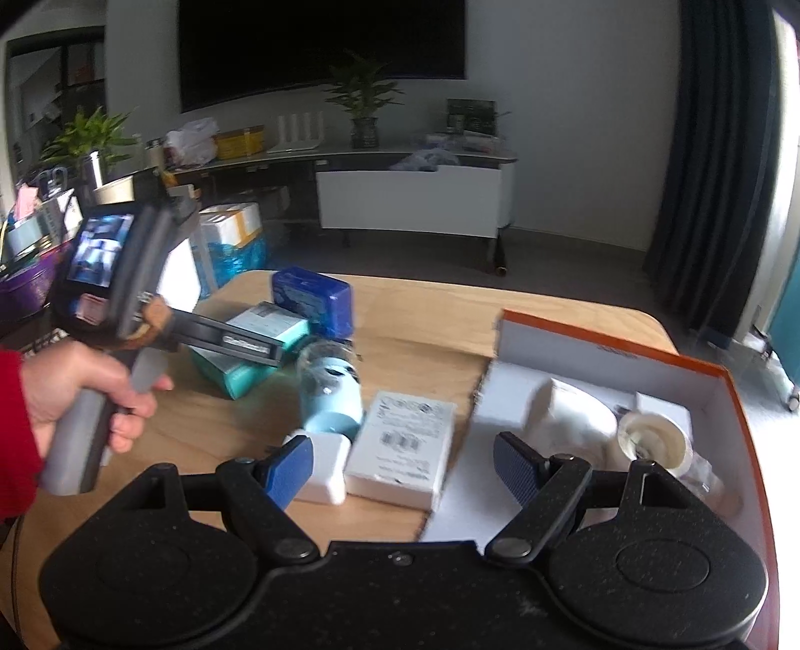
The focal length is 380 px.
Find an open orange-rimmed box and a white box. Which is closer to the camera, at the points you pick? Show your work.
Open orange-rimmed box: at (620, 350), depth ~ 28.3 cm
White box: at (400, 450), depth ~ 22.6 cm
Depths: 22.6 < 28.3
Closer to the camera: white box
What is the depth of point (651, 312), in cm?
115.2
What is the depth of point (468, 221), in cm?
114.4
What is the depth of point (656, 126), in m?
1.063
